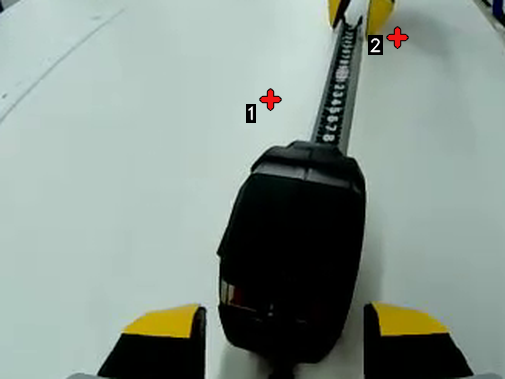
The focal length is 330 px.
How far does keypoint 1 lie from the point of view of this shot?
0.259 m
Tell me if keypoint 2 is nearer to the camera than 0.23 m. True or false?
false
